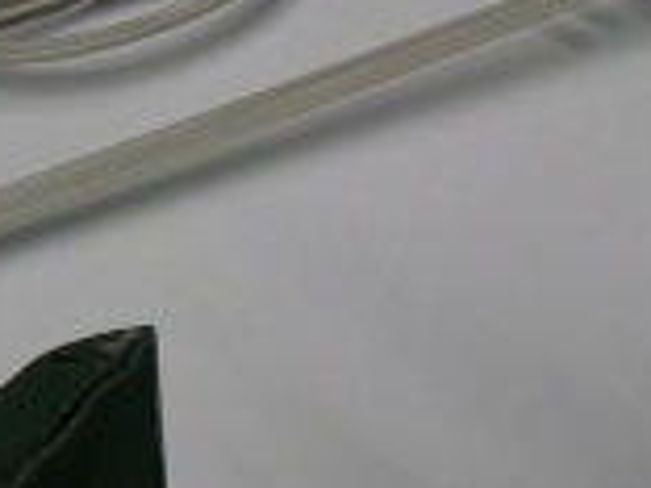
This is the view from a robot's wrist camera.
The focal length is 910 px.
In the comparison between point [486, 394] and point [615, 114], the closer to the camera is point [486, 394].
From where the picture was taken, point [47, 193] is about 241 millimeters away.
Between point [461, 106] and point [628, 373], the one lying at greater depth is point [461, 106].
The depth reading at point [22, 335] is 214 millimeters.
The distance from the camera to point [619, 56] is 241 millimeters.
